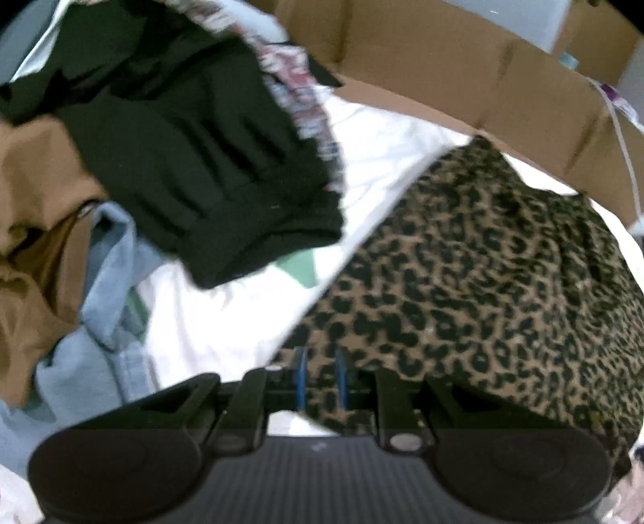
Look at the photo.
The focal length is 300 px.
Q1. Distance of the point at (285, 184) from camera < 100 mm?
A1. nope

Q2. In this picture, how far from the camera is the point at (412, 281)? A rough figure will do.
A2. 250 mm

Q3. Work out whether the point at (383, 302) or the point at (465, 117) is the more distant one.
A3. the point at (465, 117)

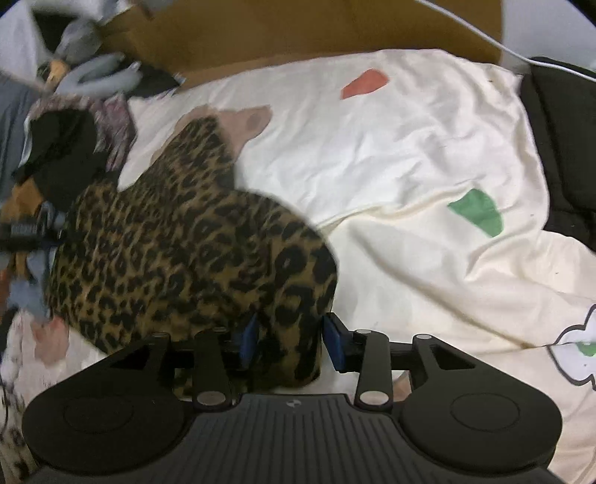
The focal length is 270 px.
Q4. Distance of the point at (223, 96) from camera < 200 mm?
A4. nope

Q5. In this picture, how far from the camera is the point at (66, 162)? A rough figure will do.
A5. 441 mm

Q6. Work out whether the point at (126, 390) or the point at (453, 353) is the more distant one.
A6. the point at (453, 353)

